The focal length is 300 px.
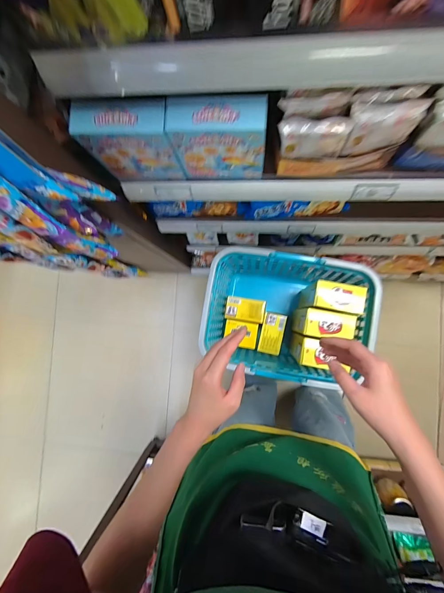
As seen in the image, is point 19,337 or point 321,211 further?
point 19,337

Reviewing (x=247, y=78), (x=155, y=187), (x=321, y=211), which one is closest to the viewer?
(x=247, y=78)

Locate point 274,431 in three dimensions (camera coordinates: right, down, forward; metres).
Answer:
(0.122, 0.317, 0.706)

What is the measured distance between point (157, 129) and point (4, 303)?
152.8 cm

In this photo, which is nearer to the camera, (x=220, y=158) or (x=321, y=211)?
(x=220, y=158)

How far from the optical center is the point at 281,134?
37.4cm

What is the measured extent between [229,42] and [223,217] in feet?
1.33

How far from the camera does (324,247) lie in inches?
36.54

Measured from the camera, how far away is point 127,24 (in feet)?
0.93

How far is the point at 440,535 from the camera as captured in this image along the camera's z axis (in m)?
0.32

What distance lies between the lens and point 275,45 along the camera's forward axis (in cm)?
32.4

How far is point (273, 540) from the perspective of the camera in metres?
0.34

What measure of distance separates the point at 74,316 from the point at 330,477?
130.6cm

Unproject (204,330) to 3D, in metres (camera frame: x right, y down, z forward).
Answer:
(-0.041, 0.080, 0.711)

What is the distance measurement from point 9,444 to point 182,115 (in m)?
1.83

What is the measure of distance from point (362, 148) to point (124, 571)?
589mm

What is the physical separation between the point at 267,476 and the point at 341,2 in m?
0.60

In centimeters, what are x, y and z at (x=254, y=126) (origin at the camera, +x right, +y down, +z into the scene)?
(3.9, -20.2, 35.8)

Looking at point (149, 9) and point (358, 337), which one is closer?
point (149, 9)

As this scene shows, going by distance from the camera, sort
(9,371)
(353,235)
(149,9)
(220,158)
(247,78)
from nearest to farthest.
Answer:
1. (149,9)
2. (247,78)
3. (220,158)
4. (353,235)
5. (9,371)

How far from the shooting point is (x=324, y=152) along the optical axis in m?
0.40

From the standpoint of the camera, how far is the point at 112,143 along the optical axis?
394 millimetres

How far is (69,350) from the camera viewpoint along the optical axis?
144.1cm
